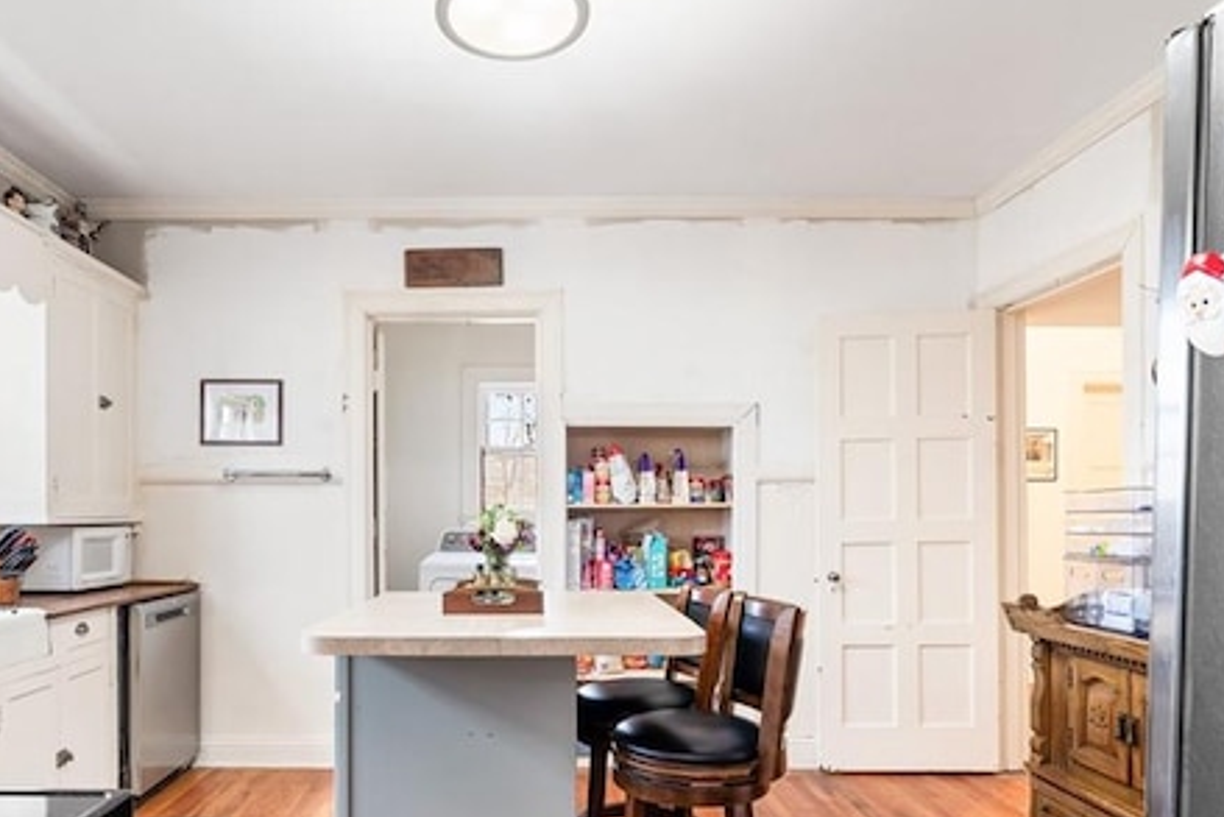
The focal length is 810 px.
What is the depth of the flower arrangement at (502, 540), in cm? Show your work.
Edge pixels: (499, 503), (494, 588)
True size: about 25.4 cm
Apparent size = sqrt((499 - 494)^2 + (588 - 503)^2) = 85 px
Depth = focal length * true size / apparent size = 810 * 25.4 / 85 = 242.0 cm
